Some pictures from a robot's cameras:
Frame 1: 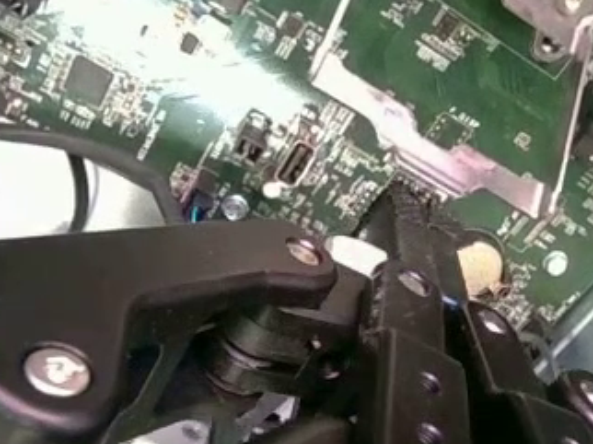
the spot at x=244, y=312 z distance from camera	11cm.
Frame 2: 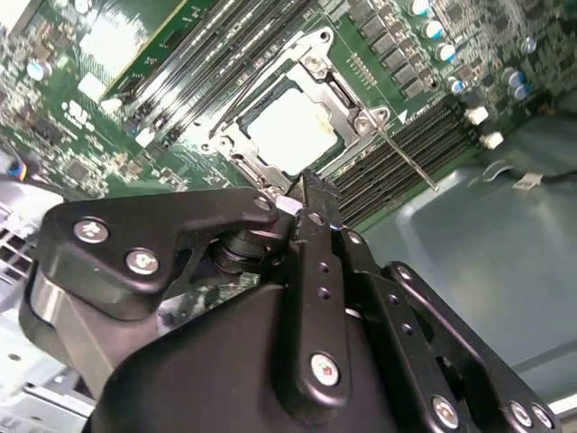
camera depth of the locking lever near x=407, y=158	22cm.
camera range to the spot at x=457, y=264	19cm.
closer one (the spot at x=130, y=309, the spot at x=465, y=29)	The spot at x=130, y=309.
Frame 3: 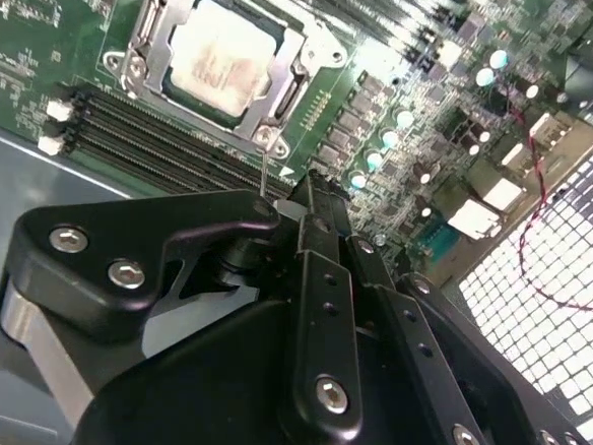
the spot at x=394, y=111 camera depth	21cm.
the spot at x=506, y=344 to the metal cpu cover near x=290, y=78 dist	16cm.
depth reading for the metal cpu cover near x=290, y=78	19cm.
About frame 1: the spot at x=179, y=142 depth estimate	21cm.
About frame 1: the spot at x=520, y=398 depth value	10cm.
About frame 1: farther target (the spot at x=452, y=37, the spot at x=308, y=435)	The spot at x=452, y=37.
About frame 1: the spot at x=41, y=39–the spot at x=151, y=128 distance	4cm.
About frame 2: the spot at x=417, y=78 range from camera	20cm.
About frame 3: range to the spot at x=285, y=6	18cm.
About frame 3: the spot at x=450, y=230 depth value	24cm.
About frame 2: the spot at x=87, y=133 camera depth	22cm.
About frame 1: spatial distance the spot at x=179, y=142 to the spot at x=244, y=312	11cm.
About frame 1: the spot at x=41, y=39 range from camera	20cm.
